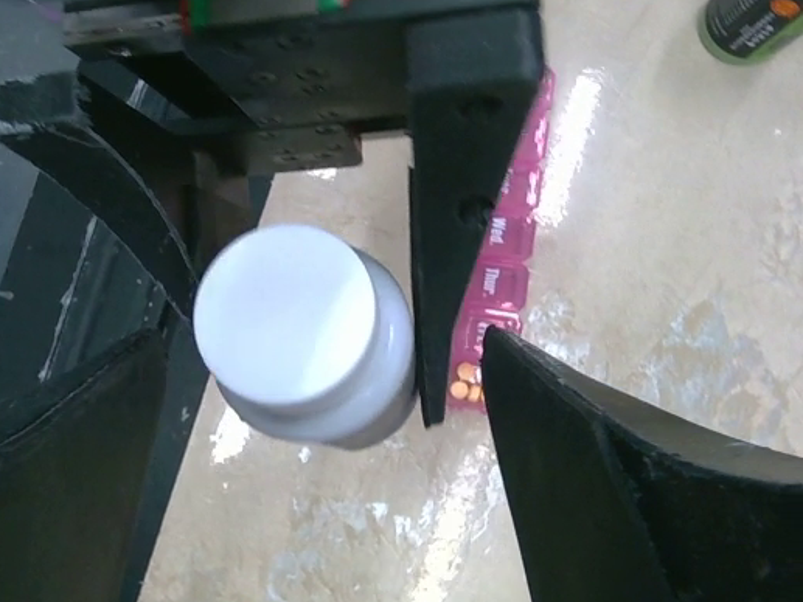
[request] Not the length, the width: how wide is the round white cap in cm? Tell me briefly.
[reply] Best guess: 3.7 centimeters.
